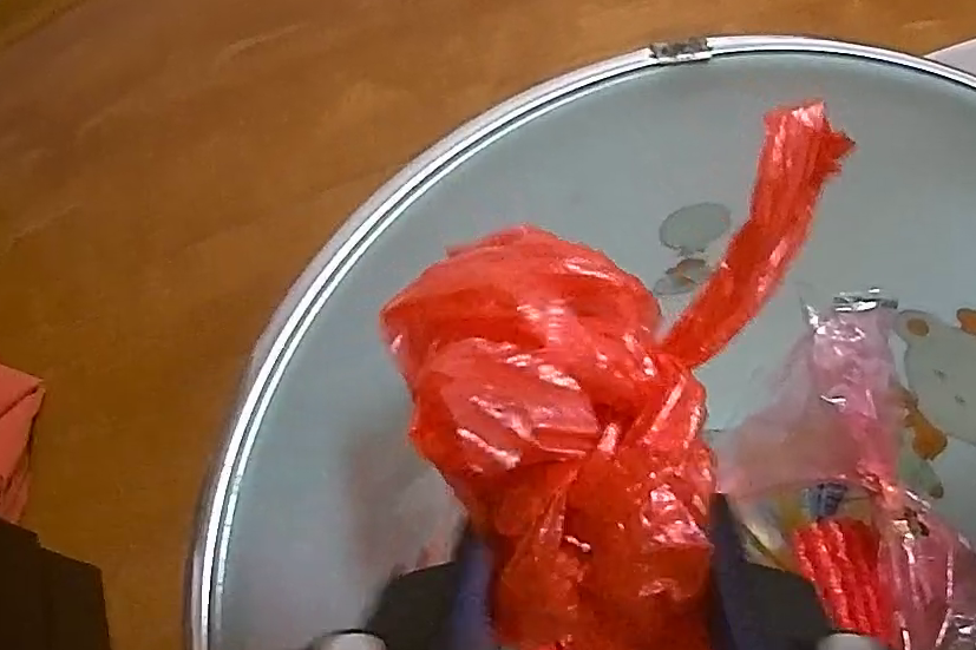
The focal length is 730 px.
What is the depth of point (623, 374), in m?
0.103
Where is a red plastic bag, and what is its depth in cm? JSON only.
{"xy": [559, 420], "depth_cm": 9.8}
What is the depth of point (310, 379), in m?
0.132
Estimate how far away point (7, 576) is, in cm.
49.8
